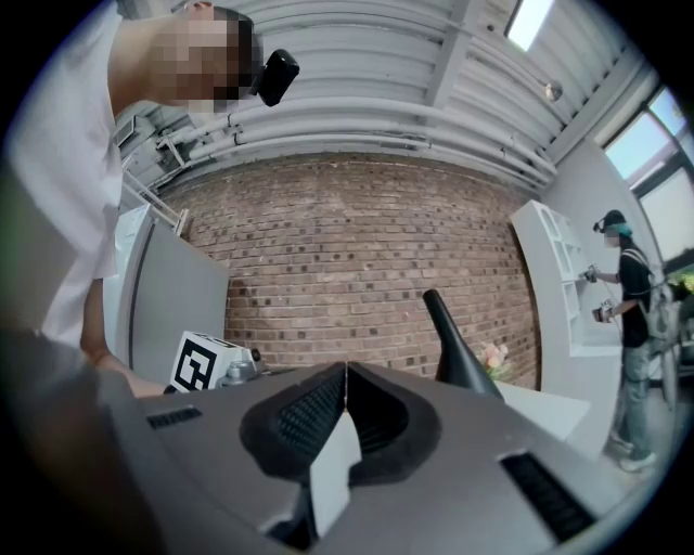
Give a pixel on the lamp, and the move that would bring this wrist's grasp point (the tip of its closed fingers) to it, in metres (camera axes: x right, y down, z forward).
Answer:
(458, 349), offset (0.229, 0.089, 0.172)

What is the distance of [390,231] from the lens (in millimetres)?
958

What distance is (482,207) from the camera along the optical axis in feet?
3.554

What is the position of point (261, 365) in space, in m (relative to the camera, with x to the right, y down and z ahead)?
(-0.111, 0.113, 0.183)

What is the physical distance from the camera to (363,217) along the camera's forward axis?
97.7cm

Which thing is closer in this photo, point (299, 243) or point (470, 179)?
point (299, 243)

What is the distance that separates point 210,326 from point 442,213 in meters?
1.528

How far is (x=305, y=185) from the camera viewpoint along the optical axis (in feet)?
3.400

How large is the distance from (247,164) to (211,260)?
3.459 ft

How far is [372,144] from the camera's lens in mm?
1202

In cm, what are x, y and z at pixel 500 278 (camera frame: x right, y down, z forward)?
(108.6, -0.6, 91.8)

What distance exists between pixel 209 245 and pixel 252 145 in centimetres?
81.3

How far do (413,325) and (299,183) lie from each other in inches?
46.12

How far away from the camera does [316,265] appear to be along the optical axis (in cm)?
88.1

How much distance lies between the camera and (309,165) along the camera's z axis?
3.618 feet

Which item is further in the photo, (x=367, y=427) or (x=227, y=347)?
(x=227, y=347)

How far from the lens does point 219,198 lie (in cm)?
100.3

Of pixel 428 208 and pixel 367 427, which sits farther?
pixel 428 208
